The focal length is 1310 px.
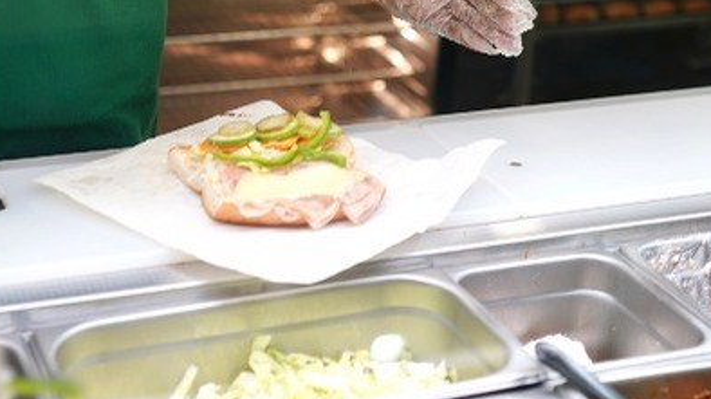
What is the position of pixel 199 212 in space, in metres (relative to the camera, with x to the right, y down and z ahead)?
(-0.18, 0.01, 1.50)

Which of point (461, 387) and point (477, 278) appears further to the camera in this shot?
point (477, 278)

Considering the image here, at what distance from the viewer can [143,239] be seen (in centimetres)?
145

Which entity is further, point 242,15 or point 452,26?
point 242,15

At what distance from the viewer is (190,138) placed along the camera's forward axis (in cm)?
169

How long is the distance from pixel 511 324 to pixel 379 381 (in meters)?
0.24

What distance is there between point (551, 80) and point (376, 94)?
1.50ft

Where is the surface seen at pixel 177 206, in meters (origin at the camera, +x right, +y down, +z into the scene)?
(-0.21, 0.01, 1.51)

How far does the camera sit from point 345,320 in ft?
4.63

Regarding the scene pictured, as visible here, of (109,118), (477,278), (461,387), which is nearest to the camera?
(461,387)

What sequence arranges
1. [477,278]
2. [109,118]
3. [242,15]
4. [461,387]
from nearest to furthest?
[461,387], [477,278], [109,118], [242,15]

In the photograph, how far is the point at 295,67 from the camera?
3.30 meters

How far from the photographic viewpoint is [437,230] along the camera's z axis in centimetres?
153

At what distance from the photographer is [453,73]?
3.42 metres

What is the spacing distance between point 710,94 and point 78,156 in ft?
3.08

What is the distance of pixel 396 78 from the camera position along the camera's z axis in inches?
137

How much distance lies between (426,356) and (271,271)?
0.60 feet

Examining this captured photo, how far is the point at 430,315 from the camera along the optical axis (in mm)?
1422

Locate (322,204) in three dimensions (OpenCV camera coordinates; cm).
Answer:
(-4, 1, 148)

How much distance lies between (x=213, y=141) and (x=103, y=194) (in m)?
0.15

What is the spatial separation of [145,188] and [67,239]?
15 centimetres

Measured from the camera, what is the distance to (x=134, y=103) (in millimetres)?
1803

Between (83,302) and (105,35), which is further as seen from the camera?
(105,35)
